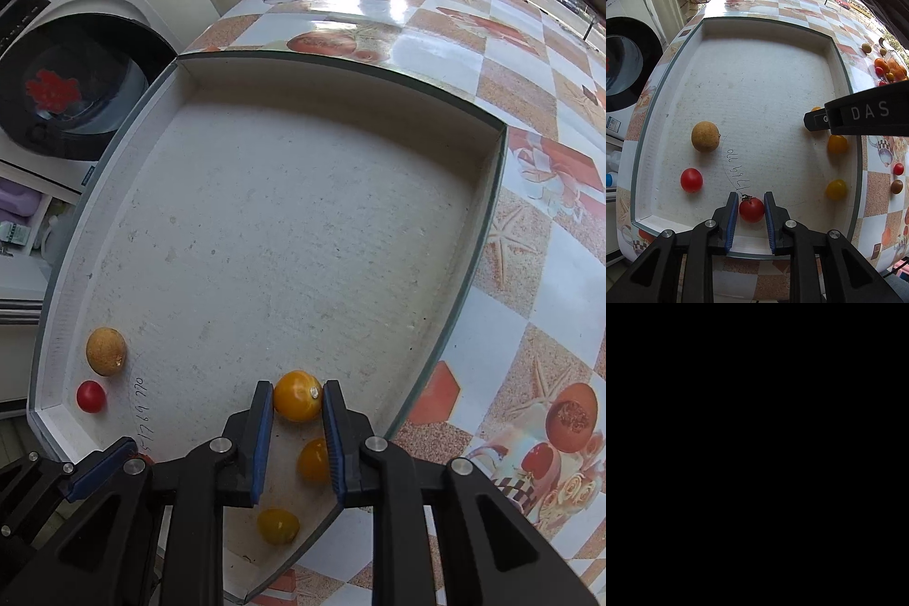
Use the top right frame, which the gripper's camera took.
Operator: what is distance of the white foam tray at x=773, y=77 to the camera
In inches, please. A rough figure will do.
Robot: It's roughly 6 inches from the lens.
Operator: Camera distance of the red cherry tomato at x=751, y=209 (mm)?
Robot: I'd estimate 111 millimeters.
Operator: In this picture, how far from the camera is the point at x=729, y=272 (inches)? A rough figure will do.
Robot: Roughly 4 inches.
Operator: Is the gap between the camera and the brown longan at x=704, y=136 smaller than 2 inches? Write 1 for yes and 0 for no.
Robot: 0
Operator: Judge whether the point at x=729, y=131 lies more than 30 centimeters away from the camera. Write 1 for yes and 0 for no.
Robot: 0
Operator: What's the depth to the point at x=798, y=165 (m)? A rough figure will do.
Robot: The point at x=798, y=165 sits about 0.14 meters away.
